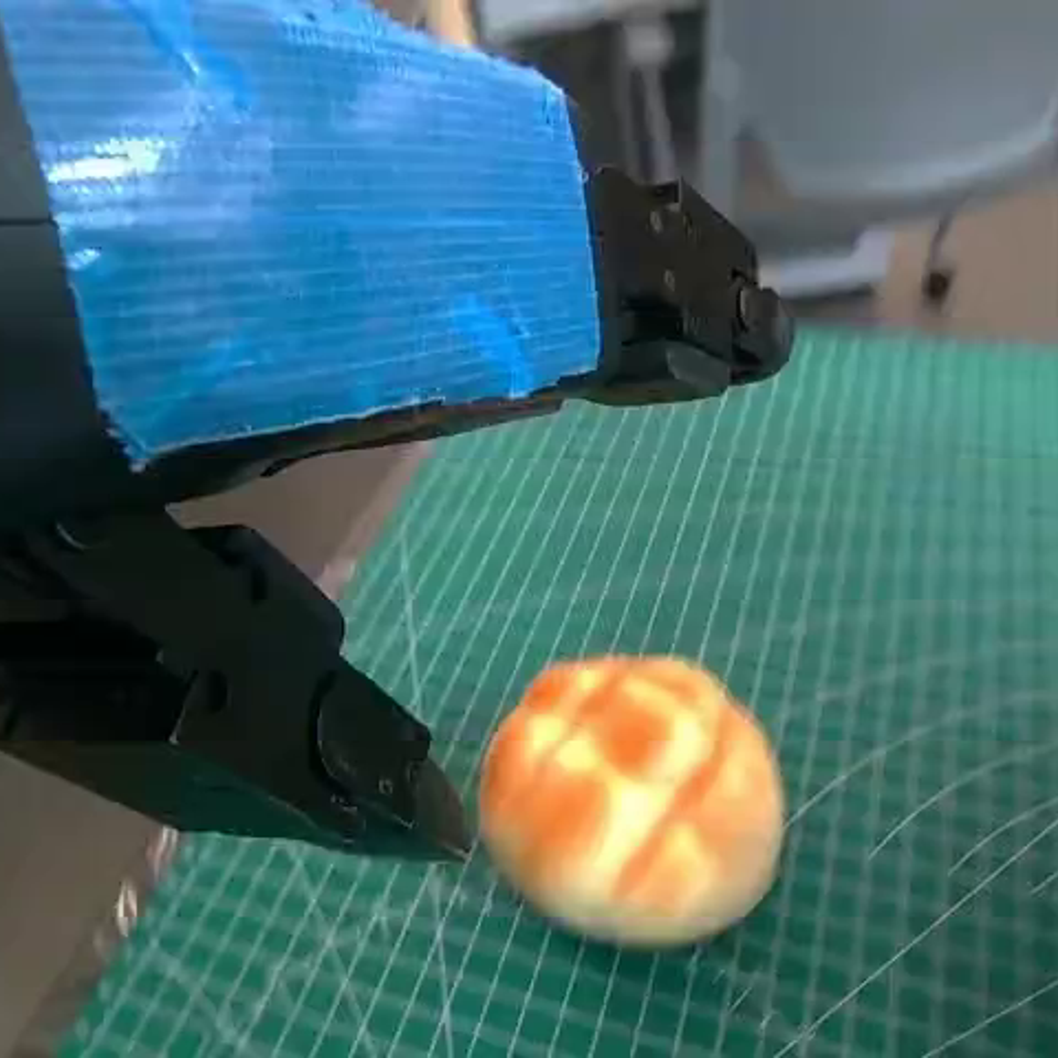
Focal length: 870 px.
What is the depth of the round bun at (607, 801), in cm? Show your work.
True size ≈ 7.5 cm
Opposite edges: (479, 801), (783, 801)
Size in pixels = 783 − 479 = 304 px
Depth = focal length × true size / size in pixels = 870 × 7.5 / 304 = 21.5 cm
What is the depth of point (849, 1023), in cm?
20.4
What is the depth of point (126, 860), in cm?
25.6
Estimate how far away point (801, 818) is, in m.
0.239
